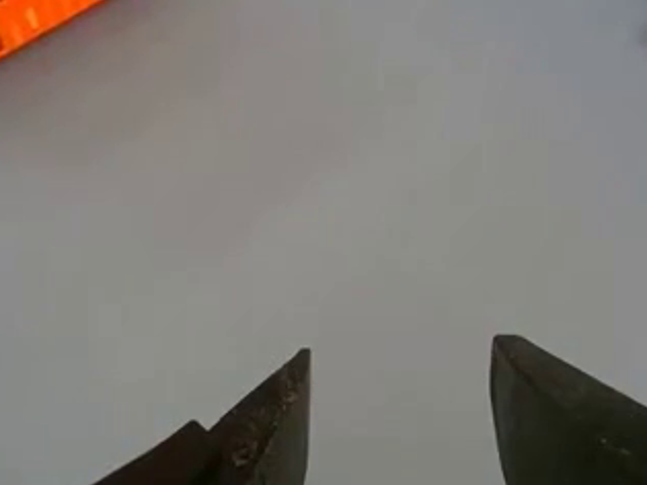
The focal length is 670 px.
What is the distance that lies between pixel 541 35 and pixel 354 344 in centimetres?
15.8

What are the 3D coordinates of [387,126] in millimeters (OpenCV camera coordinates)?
(24, -44, 256)

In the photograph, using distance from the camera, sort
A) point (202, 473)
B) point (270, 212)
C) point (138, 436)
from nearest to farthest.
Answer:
point (202, 473)
point (138, 436)
point (270, 212)

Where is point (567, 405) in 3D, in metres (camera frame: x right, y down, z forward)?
(0.029, 0.019, 0.077)

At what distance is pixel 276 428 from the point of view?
0.072 meters

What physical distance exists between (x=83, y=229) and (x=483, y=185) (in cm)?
14.5

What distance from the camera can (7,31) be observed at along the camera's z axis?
0.235 metres

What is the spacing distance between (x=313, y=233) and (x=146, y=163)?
0.213ft

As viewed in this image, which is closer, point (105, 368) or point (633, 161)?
point (105, 368)

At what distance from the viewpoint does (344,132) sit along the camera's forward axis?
0.253 m

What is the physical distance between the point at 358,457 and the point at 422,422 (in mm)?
24

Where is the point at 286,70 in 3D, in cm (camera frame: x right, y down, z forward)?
(-1.4, -6.7, 26.1)

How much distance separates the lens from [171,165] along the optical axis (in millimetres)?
240

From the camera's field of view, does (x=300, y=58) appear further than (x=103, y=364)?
Yes

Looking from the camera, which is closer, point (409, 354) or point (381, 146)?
point (409, 354)

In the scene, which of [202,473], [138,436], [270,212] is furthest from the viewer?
[270,212]

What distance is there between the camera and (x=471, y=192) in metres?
0.249

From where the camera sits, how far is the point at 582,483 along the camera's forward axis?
72 mm

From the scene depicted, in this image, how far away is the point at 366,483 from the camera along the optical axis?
0.676 ft

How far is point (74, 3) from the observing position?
9.81 inches

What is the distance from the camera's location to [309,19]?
0.272 m

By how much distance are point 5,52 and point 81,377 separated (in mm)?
125

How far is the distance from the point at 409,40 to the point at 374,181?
0.223ft
